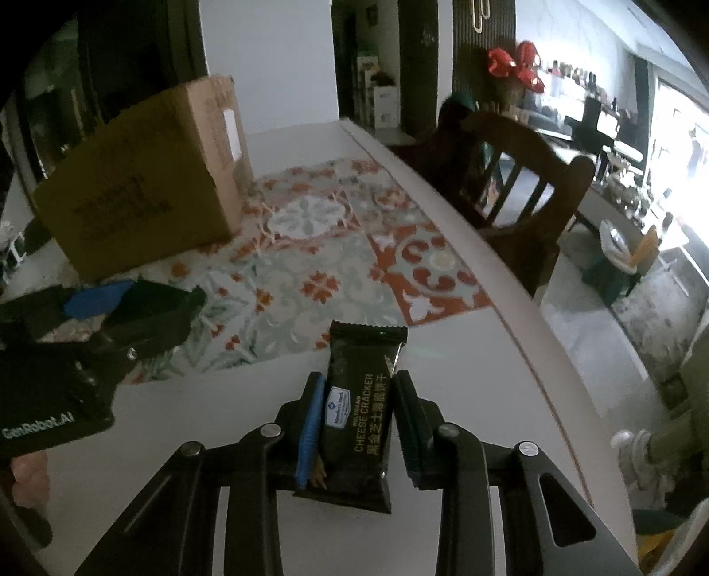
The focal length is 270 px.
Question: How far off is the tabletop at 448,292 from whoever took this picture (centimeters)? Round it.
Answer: 18 cm, roughly.

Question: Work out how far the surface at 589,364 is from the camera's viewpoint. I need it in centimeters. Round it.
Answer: The surface at 589,364 sits about 85 cm away.

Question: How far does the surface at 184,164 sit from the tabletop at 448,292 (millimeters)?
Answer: I get 220 mm.

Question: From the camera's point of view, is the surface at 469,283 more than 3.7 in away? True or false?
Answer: true

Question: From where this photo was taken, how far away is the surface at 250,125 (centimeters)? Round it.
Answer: About 104 cm from the camera.

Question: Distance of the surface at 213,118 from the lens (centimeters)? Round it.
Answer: It's roughly 17 cm from the lens.

